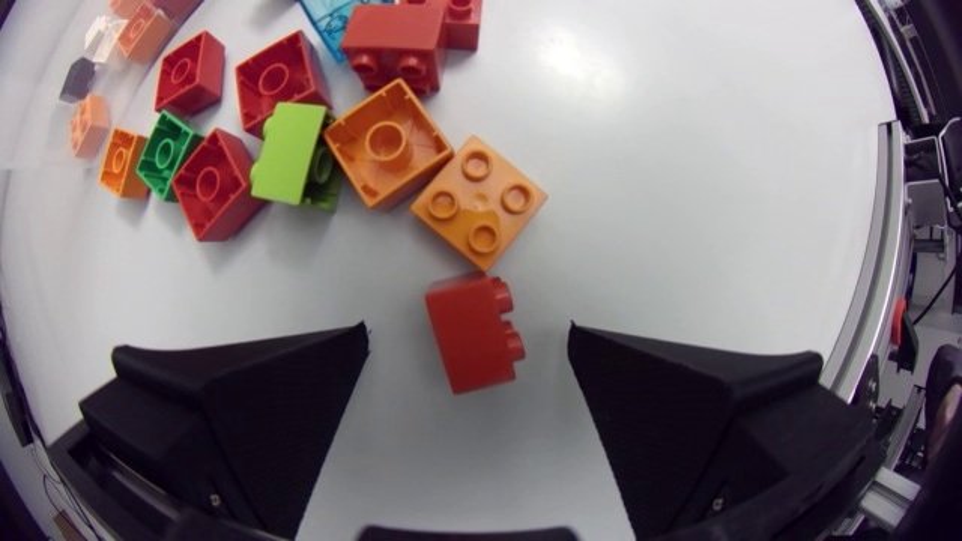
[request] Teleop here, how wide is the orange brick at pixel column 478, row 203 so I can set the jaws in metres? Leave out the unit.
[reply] 0.031
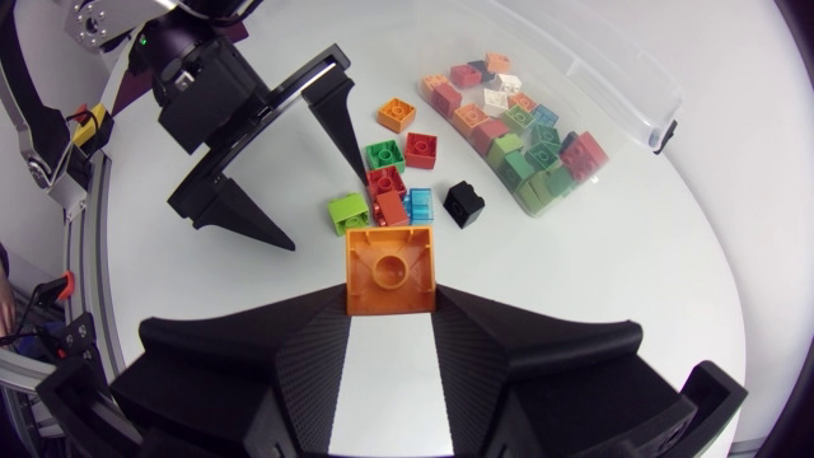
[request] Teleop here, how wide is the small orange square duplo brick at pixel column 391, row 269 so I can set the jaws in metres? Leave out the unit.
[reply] 0.030
